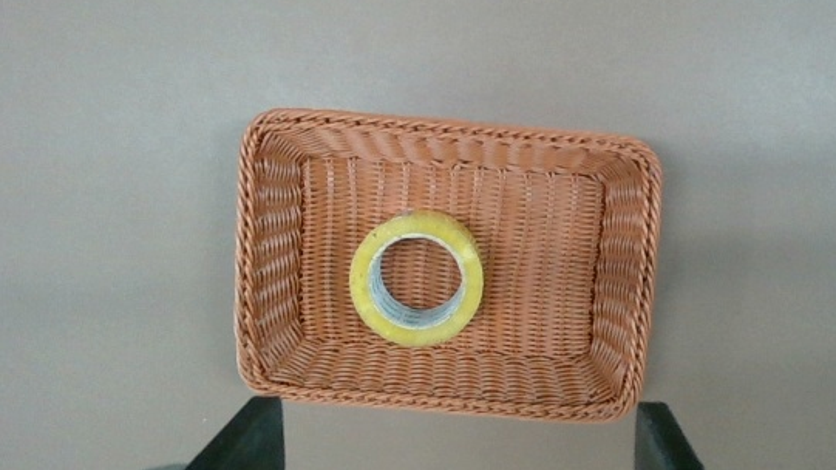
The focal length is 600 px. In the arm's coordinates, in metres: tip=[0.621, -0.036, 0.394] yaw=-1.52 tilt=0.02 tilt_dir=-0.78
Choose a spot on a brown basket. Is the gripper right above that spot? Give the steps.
Brown basket: pixel (558, 207)
Spot straight below the gripper: (481, 245)
Error right in the image ≈ 0.071 m
Error up in the image ≈ 0.032 m
Image right, in the arm's axes = (cos(yaw), sin(yaw)) = (cos(-1.52), sin(-1.52)) = (0.051, -0.999)
Image up, in the arm's axes = (-sin(yaw), cos(yaw)) = (0.999, 0.051)
Move = error right * image right + error up * image up = 0.071 * (0.051, -0.999) + 0.032 * (0.999, 0.051) = (0.036, -0.069) m
Goal = tip + move = (0.621, -0.036) + (0.036, -0.069) = (0.657, -0.105) m
Length of the move = sqrt(0.036^2 + (-0.069)^2) = 0.078 m
Lined up (within 0.02 m)? 0.078 >= 0.02, so no
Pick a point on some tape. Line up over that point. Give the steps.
Tape: pixel (407, 325)
Spot straight below the gripper: (481, 245)
Error right in the image ≈ -0.065 m
Error up in the image ≈ -0.062 m
Image right, in the arm's axes = (cos(yaw), sin(yaw)) = (cos(-1.52), sin(-1.52)) = (0.051, -0.999)
Image up, in the arm's axes = (-sin(yaw), cos(yaw)) = (0.999, 0.051)
Move = error right * image right + error up * image up = -0.065 * (0.051, -0.999) + (-0.062) * (0.999, 0.051) = (-0.065, 0.062) m
Goal = tip + move = (0.621, -0.036) + (-0.065, 0.062) = (0.556, 0.026) m
Length of the move = sqrt((-0.065)^2 + 0.062^2) = 0.090 m
Lined up before moving (within 0.02 m)? 0.090 >= 0.02, so no
